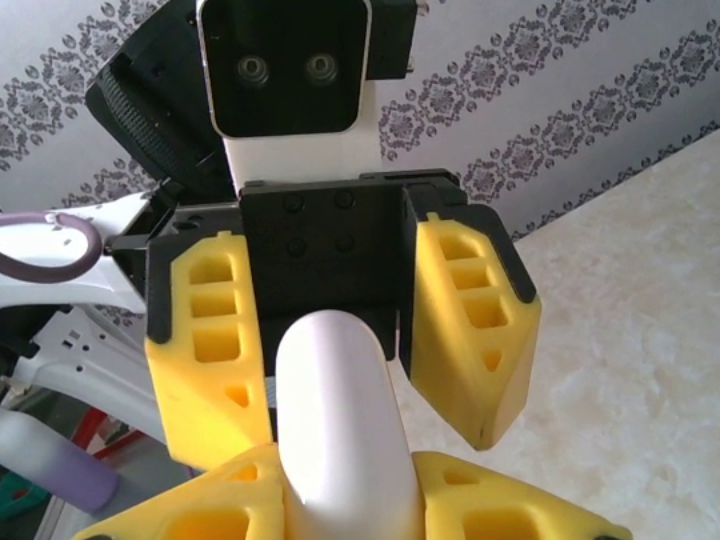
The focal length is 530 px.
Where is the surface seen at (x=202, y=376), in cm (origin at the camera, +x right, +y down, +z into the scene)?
(-3.4, 2.3, 11.0)

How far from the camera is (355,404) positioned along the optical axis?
0.08 meters

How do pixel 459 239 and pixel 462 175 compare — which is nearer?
pixel 459 239

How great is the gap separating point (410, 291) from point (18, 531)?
10.699 ft

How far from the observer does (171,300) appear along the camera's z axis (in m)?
0.12

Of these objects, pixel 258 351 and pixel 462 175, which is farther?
pixel 462 175

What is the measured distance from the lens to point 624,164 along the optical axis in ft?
2.46

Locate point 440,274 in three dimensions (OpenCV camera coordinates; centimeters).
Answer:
(2.1, 0.1, 14.0)

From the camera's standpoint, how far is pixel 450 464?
0.272 ft

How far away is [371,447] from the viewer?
7.8 cm

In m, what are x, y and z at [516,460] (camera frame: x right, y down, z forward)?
(0.147, 0.179, 0.488)

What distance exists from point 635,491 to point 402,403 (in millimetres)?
268

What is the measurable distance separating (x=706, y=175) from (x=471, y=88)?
296 millimetres

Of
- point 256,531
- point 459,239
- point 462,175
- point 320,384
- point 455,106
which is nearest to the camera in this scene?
point 256,531

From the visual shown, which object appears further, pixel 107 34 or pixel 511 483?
pixel 107 34

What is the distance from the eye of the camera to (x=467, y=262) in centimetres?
14.6

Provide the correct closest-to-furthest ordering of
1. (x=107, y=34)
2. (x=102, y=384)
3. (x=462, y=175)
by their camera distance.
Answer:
(x=102, y=384), (x=107, y=34), (x=462, y=175)

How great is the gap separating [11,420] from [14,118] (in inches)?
16.13

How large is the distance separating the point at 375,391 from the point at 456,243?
75 millimetres

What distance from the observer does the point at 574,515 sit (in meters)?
0.07

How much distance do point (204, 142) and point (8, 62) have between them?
51.7 centimetres

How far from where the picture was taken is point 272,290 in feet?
0.58

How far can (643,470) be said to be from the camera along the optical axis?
1.387ft
